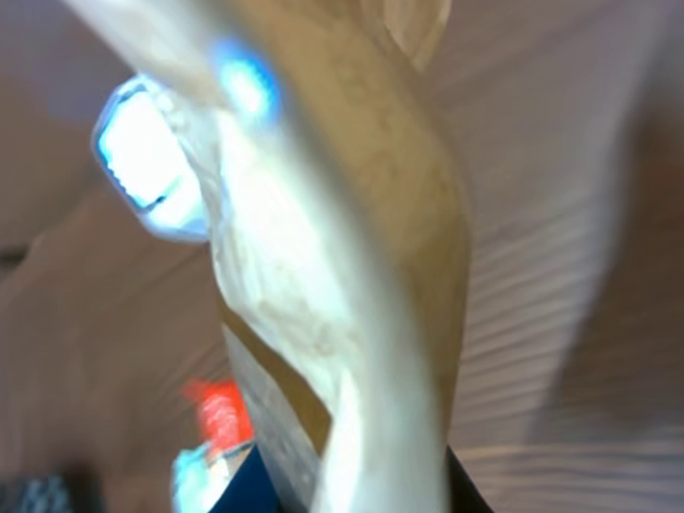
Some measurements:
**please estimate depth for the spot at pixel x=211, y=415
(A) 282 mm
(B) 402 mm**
(B) 402 mm

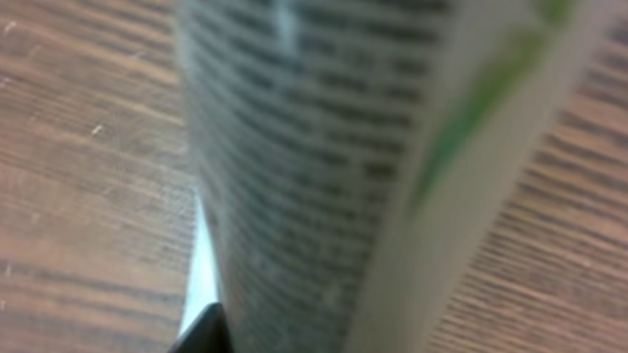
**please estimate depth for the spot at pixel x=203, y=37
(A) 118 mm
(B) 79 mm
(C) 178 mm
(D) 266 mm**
(B) 79 mm

